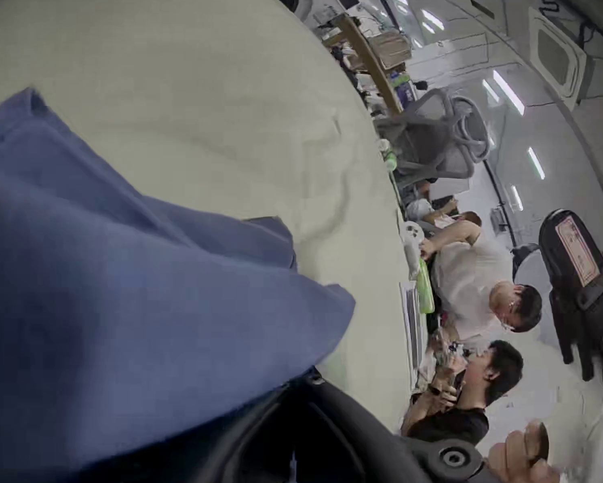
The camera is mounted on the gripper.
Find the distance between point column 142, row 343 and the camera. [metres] 0.057
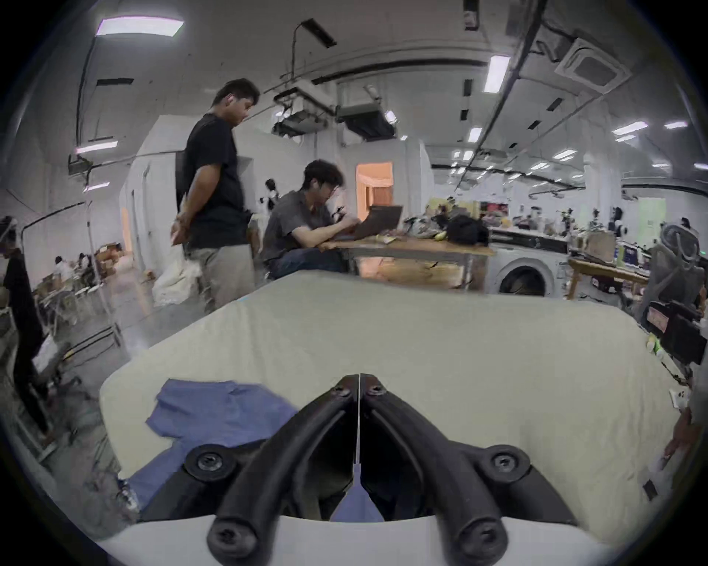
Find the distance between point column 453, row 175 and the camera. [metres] 6.458
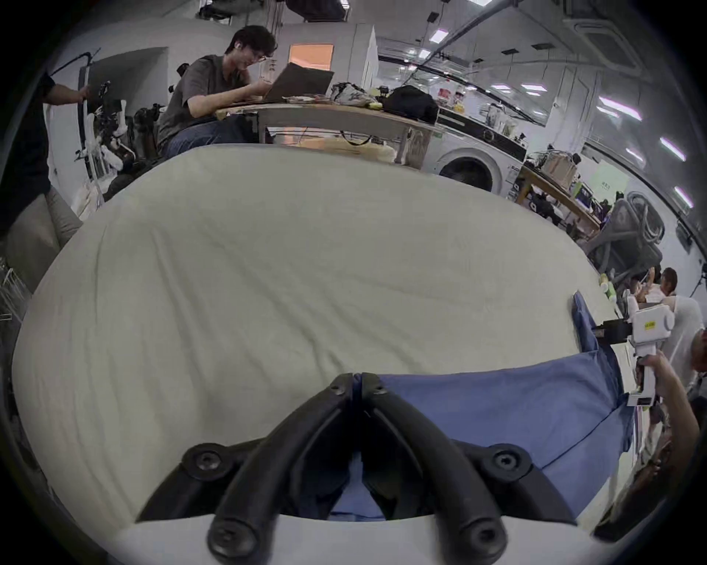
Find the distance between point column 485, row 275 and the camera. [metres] 0.305
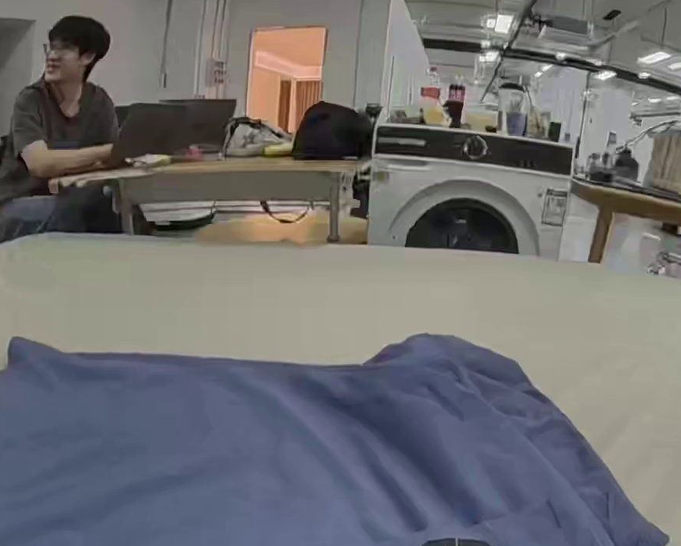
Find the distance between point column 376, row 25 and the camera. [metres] 5.611
